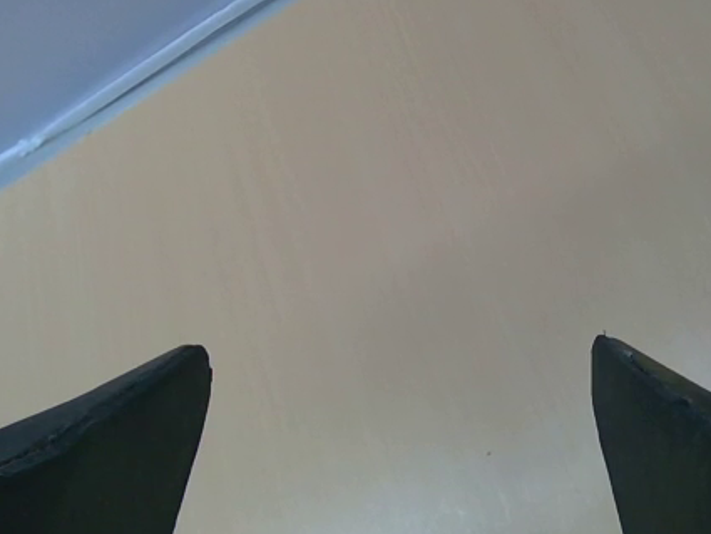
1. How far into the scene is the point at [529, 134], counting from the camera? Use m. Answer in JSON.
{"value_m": 0.386}
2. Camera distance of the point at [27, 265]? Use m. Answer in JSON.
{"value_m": 0.555}
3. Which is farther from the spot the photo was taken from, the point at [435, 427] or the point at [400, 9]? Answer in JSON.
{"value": "point at [400, 9]"}
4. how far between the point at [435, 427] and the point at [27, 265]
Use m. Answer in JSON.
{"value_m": 0.373}
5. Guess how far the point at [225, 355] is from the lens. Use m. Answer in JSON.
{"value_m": 0.440}
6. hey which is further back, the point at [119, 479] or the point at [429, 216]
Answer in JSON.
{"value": "point at [429, 216]"}
